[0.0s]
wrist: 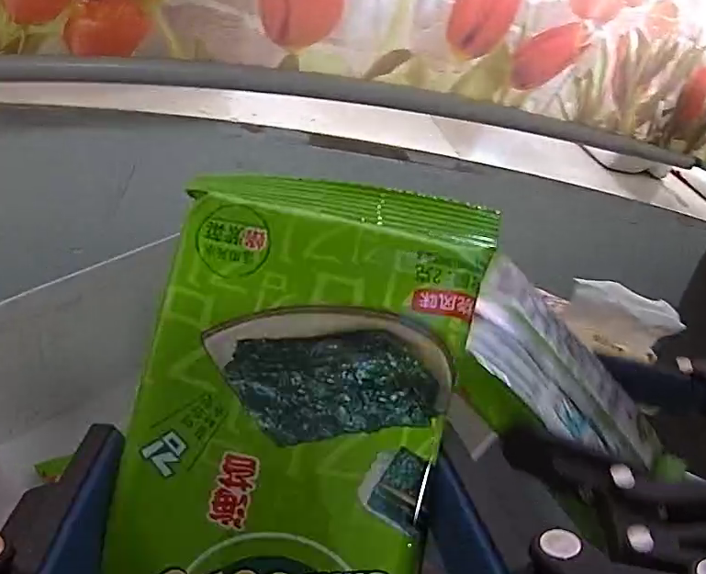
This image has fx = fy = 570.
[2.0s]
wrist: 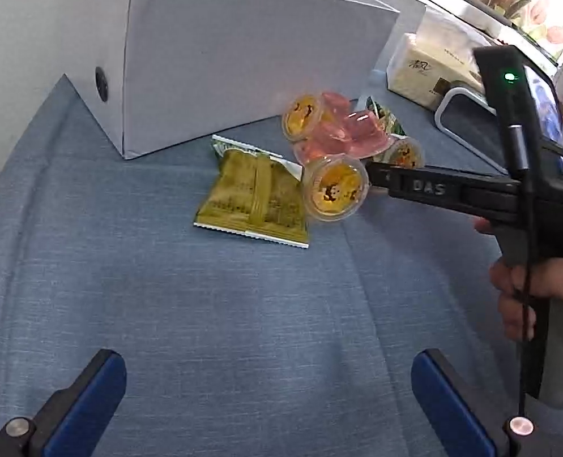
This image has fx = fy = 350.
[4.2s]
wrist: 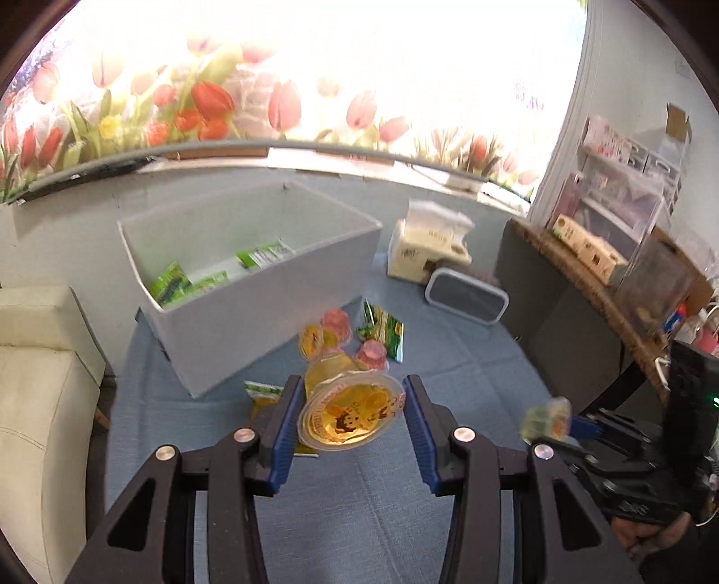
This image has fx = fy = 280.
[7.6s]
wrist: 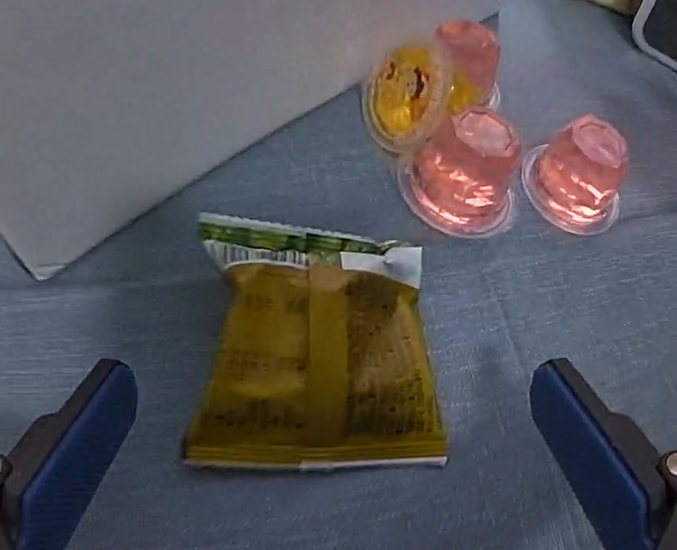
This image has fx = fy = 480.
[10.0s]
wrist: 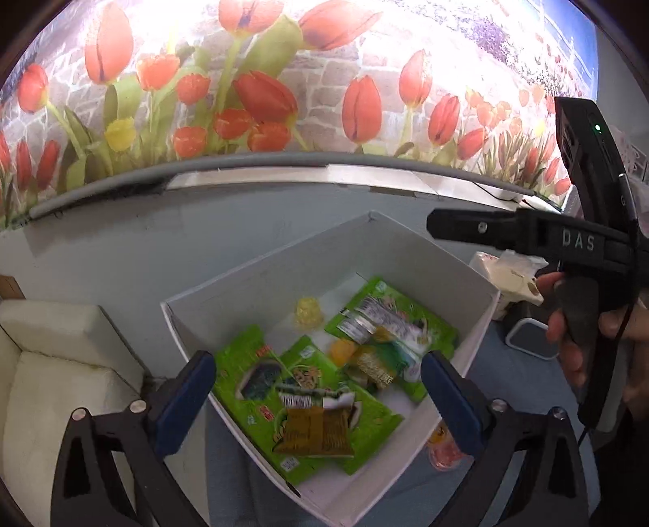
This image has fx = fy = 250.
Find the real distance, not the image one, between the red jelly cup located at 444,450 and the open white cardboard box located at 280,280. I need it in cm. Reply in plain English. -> The distance separating the red jelly cup located at 444,450 and the open white cardboard box located at 280,280 is roughly 26.0 cm.
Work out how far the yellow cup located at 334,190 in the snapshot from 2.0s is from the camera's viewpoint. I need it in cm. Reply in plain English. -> Relative to the camera, the yellow cup located at 334,190 in the snapshot from 2.0s sits at a depth of 22.7 cm.
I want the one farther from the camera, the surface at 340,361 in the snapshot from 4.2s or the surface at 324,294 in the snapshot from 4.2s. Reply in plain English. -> Comparing the surface at 324,294 in the snapshot from 4.2s and the surface at 340,361 in the snapshot from 4.2s, the more distant object is the surface at 324,294 in the snapshot from 4.2s.
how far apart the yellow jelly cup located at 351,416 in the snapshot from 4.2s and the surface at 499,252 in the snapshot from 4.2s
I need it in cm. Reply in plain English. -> Going straight from the yellow jelly cup located at 351,416 in the snapshot from 4.2s to the surface at 499,252 in the snapshot from 4.2s covers 83.6 cm.
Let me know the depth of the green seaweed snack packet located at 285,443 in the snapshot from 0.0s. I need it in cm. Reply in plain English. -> The green seaweed snack packet located at 285,443 in the snapshot from 0.0s sits 11.4 cm from the camera.
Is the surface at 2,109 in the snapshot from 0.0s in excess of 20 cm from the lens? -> Yes.
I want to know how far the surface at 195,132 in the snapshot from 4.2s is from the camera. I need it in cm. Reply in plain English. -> Relative to the camera, the surface at 195,132 in the snapshot from 4.2s sits at a depth of 34.2 cm.
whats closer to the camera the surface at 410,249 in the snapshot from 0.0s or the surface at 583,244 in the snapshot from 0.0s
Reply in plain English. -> Measured from the camera, the closer of the surface at 410,249 in the snapshot from 0.0s and the surface at 583,244 in the snapshot from 0.0s is the surface at 410,249 in the snapshot from 0.0s.
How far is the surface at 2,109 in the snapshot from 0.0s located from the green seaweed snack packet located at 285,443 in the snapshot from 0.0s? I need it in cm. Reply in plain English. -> Measured point to point, the surface at 2,109 in the snapshot from 0.0s and the green seaweed snack packet located at 285,443 in the snapshot from 0.0s are 37.4 cm apart.
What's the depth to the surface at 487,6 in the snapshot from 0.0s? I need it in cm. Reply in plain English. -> From where the picture was taken, the surface at 487,6 in the snapshot from 0.0s is about 38.4 cm away.
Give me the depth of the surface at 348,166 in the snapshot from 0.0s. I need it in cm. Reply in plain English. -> From the lens, the surface at 348,166 in the snapshot from 0.0s is about 46.4 cm away.
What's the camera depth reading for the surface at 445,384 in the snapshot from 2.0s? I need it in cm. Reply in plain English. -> Seen from the camera, the surface at 445,384 in the snapshot from 2.0s lies at a depth of 8.4 cm.
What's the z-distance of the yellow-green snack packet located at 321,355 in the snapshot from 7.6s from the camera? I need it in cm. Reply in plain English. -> The range from the camera to the yellow-green snack packet located at 321,355 in the snapshot from 7.6s is 11.8 cm.
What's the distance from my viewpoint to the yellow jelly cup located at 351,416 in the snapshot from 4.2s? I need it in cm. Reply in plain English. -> The camera's distance to the yellow jelly cup located at 351,416 in the snapshot from 4.2s comes out to 10.9 cm.
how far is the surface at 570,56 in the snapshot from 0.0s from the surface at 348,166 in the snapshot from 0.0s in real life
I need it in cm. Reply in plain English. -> As the crow flies, the surface at 348,166 in the snapshot from 0.0s to the surface at 570,56 in the snapshot from 0.0s is 22.4 cm.
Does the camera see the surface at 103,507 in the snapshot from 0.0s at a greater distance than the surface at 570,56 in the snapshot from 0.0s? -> No.
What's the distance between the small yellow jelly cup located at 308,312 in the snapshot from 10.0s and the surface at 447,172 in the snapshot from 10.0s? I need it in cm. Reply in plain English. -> The distance separating the small yellow jelly cup located at 308,312 in the snapshot from 10.0s and the surface at 447,172 in the snapshot from 10.0s is roughly 33.7 cm.
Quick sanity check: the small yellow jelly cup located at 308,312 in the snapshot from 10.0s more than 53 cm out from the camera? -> No.
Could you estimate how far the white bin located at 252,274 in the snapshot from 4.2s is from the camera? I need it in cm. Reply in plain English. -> From the lens, the white bin located at 252,274 in the snapshot from 4.2s is about 21.5 cm away.
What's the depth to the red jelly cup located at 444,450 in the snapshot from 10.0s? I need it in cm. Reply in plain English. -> The red jelly cup located at 444,450 in the snapshot from 10.0s has a depth from the camera of 19.1 cm.
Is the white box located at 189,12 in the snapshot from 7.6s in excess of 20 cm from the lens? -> No.
